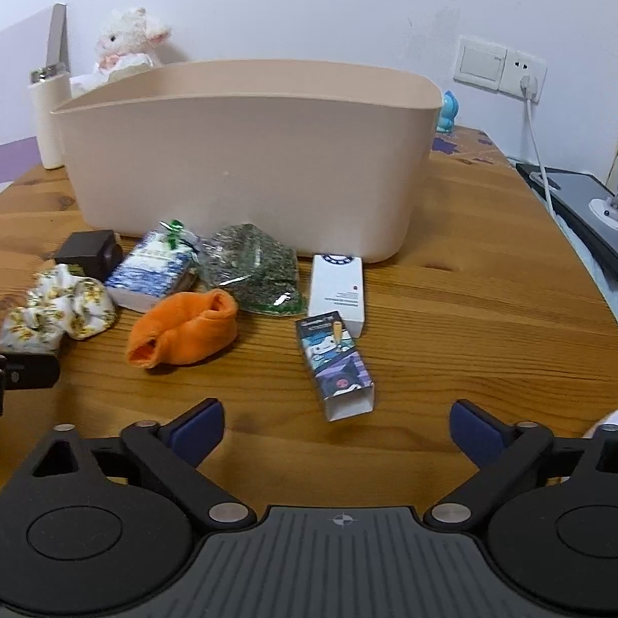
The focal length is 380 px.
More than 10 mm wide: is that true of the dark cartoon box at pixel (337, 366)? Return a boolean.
true
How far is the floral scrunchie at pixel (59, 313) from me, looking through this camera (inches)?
7.2 in
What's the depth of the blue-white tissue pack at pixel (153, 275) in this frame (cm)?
21.3 cm
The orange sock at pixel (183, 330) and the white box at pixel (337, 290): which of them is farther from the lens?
the white box
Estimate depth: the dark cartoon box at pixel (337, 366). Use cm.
17.5 cm
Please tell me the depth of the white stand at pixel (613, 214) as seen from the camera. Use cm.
49.4 cm
